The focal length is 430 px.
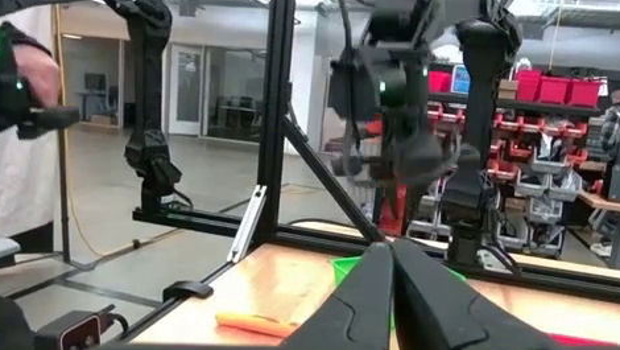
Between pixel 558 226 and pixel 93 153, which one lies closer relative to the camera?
pixel 558 226

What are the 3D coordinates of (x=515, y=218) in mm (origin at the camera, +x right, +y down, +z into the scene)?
(1001, 212, 2008)

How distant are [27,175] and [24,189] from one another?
72 mm

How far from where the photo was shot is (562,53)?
12.158 feet

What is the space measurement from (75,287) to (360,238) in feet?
6.28

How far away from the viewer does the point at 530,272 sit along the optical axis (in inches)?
27.28

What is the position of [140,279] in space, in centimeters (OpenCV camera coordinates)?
(-88.8, 55.1, 232.4)

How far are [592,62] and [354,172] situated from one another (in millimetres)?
4125

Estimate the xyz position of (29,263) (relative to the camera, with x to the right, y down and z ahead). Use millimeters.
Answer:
(-1505, 478, 2417)

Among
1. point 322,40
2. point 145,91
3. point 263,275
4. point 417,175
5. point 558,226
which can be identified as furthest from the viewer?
point 322,40

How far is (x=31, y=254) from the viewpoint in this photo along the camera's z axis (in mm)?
2375

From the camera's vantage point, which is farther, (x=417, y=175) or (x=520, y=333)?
(x=417, y=175)

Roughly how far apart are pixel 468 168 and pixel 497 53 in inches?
7.16

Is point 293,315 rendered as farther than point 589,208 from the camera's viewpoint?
No

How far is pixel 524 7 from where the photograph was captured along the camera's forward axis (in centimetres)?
370.7

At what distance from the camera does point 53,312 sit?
6.426 ft

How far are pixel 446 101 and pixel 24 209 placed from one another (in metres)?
2.15

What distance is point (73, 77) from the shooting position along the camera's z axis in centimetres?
433.9

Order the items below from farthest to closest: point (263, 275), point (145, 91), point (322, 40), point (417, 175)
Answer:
1. point (322, 40)
2. point (145, 91)
3. point (263, 275)
4. point (417, 175)

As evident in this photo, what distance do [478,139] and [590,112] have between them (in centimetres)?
152.8

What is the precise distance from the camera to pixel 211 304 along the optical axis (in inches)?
21.84

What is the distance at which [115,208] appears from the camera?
3.40m

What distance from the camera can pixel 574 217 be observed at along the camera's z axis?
2075 millimetres
